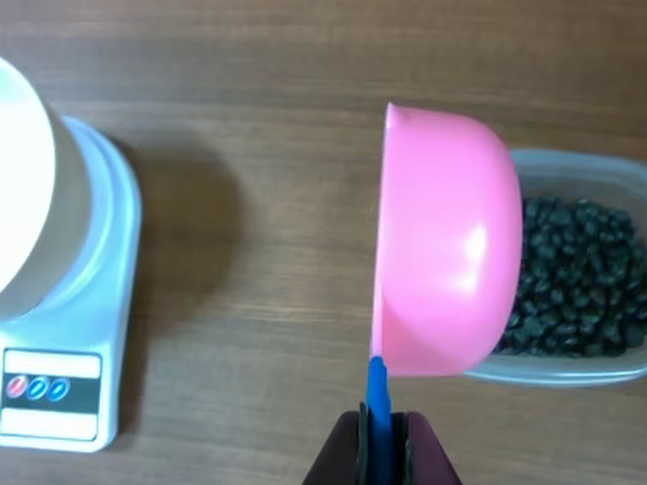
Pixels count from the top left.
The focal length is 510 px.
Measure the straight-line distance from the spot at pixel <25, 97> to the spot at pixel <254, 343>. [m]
I'd say 0.193 m.
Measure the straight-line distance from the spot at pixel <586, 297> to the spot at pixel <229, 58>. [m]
I'd say 0.299 m.
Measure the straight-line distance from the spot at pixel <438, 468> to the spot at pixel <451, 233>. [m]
I'd say 0.049 m.
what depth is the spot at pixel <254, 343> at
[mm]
About 344 mm.
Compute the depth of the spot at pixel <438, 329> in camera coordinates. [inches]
4.1 in or so.
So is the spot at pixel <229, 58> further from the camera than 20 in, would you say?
Nope
